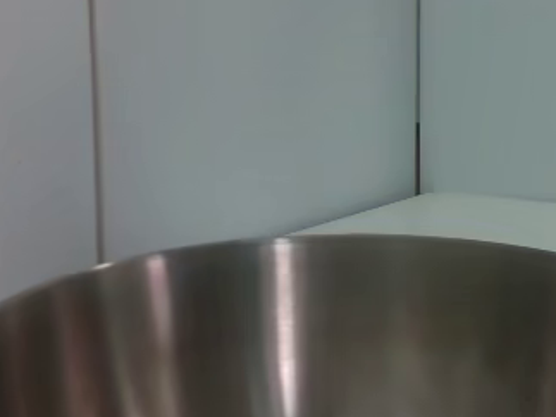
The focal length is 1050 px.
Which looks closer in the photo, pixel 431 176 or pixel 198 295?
pixel 198 295

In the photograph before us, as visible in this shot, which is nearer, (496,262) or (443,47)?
(496,262)

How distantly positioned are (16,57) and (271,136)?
0.785ft

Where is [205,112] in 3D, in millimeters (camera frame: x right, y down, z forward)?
(-51, -68, 743)

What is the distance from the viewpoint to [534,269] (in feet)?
1.191

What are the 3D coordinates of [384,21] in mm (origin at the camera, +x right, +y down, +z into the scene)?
(93, -163, 902)

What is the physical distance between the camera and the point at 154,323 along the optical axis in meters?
0.362

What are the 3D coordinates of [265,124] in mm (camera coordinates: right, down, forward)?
(-9, -64, 795)

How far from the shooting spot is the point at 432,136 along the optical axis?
0.957 meters

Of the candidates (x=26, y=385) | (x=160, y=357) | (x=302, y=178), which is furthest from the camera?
(x=302, y=178)

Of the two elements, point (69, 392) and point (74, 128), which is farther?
point (74, 128)

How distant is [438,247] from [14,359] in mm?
155

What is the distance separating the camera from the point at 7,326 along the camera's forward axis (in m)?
0.308

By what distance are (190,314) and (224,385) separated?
2.8cm

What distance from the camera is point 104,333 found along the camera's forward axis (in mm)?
347

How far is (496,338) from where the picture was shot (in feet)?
1.206

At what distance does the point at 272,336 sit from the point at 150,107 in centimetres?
34.7

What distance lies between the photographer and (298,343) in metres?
0.386

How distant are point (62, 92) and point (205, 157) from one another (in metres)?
0.136

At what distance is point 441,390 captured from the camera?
0.375 metres

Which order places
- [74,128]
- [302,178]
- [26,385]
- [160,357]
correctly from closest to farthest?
[26,385] < [160,357] < [74,128] < [302,178]

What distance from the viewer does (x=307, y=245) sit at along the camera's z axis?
39.0cm

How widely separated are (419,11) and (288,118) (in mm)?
206
